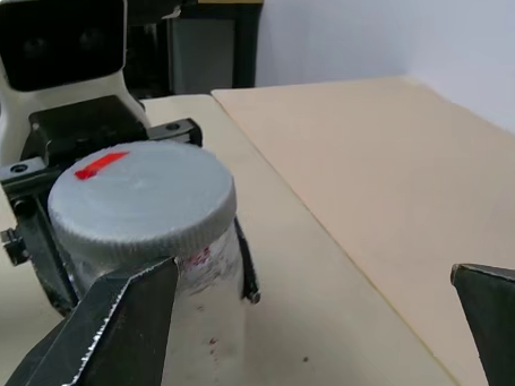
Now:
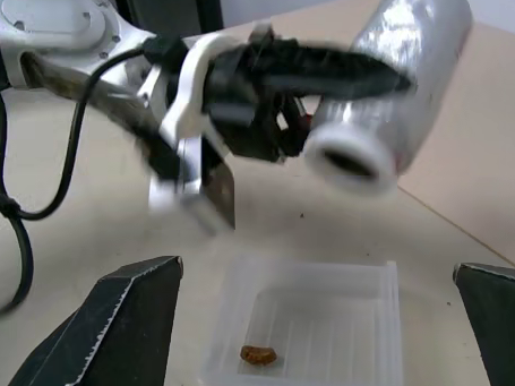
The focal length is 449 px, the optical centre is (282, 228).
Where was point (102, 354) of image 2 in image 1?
on the gripper
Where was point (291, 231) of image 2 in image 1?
[299, 385]
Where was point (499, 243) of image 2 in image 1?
out of view
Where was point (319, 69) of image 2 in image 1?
moved
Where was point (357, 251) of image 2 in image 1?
out of view
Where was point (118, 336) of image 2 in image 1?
on the gripper
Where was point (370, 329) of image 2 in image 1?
out of view
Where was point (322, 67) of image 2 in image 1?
moved
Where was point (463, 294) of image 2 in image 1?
on the gripper
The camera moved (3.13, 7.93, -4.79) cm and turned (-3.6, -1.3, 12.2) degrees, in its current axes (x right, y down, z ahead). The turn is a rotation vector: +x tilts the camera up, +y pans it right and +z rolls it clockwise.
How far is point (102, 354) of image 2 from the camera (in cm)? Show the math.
Same point in image 1: it moves with the camera, so can't triangulate
Depth by eye ≈ 6.3 cm
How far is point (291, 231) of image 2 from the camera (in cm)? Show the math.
Same point in image 1: (299, 385)
Lens distortion: small
With the camera's turn undone = (299, 385) rotated by (3.6, 1.3, -12.2) degrees = (338, 346)
Disparity in y = 346 - 231 = 115 px
Pixels from centre = 346 - 228 = 118 px
Depth = (focal length * move down - pixels from centre * move ahead) / disparity = (449 * 7.93 - 118 * (-4.79)) / 115 = (3560.57 - (-565.22)) / 115 = 4125.79 / 115 = 35.9 cm
